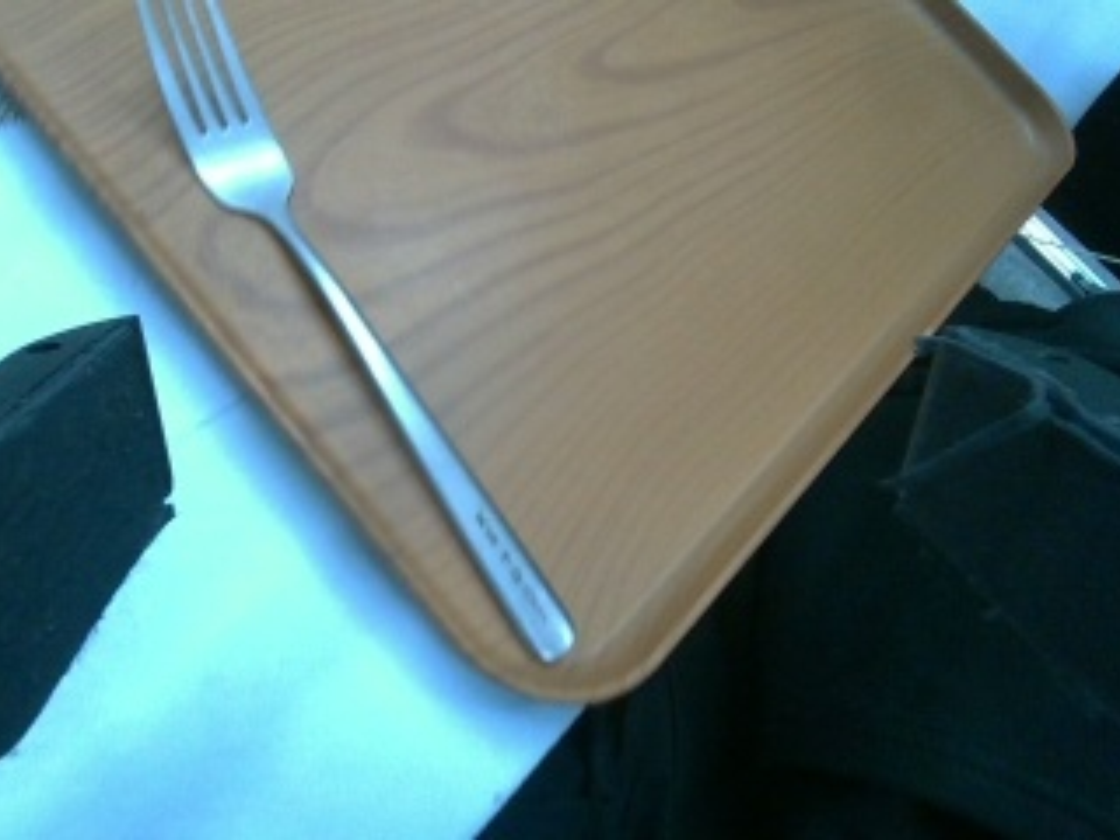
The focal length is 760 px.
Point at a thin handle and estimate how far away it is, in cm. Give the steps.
Pixel: (526, 596)
Opposite edges: (274, 219), (563, 653)
Size in pixels = √((563 − 274)² + (653 − 219)²) = 521 px
Physical size ≈ 12.9 cm
Depth = focal length × physical size / size in pixels = 760 × 12.9 / 521 = 18.8 cm
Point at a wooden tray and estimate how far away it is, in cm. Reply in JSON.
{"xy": [656, 201], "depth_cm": 24.6}
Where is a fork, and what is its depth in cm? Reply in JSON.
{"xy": [222, 127], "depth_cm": 19.7}
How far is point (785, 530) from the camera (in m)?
0.255
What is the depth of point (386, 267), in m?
0.202
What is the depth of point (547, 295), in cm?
21.7
